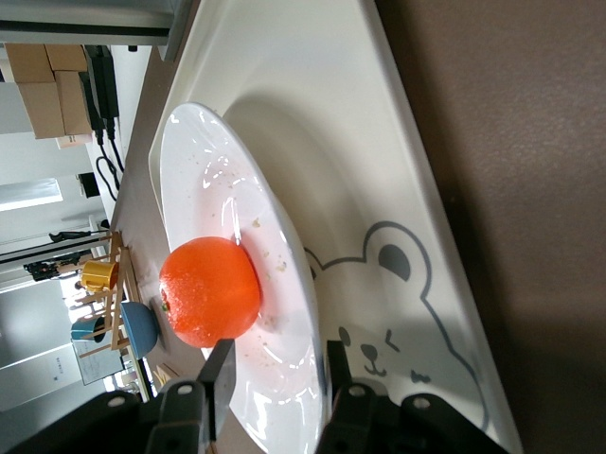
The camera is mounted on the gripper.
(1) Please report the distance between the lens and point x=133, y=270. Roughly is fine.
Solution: 95cm
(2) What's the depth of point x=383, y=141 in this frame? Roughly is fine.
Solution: 14cm
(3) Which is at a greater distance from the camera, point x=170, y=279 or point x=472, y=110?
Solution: Point x=170, y=279
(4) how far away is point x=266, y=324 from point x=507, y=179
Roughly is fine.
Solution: 18cm
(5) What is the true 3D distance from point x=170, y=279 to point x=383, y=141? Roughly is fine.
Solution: 16cm
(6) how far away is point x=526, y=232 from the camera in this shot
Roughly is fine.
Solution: 11cm
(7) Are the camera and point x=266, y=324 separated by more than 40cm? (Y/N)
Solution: N
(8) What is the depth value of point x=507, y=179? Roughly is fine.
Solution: 11cm
